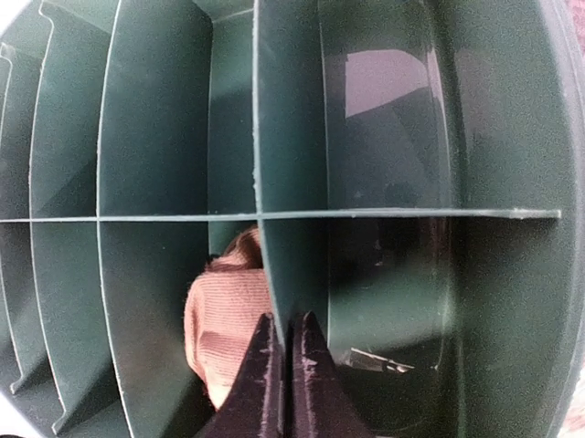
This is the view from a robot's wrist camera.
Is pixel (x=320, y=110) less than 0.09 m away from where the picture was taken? no
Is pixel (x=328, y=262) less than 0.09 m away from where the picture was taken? no
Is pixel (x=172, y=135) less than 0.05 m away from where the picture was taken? no
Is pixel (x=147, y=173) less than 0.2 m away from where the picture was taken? yes
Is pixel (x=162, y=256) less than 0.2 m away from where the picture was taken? yes
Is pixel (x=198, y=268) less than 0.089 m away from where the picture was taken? no
